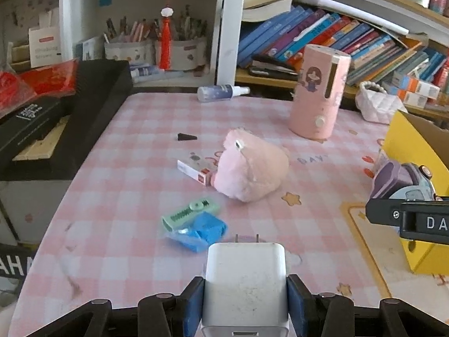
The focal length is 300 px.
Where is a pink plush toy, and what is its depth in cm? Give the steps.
Pixel: (252, 167)
Edges: (220, 155), (280, 185)
Apparent span = sqrt((280 - 220)^2 + (185 - 155)^2) = 67 px
Real span: about 7.8 cm
Depth = focal length * real span / apparent span = 300 * 7.8 / 67 = 34.9 cm
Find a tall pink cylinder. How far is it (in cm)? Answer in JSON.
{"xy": [320, 86], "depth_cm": 45.6}
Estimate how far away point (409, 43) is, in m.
0.659
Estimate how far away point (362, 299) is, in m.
0.277
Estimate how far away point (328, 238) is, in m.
0.337
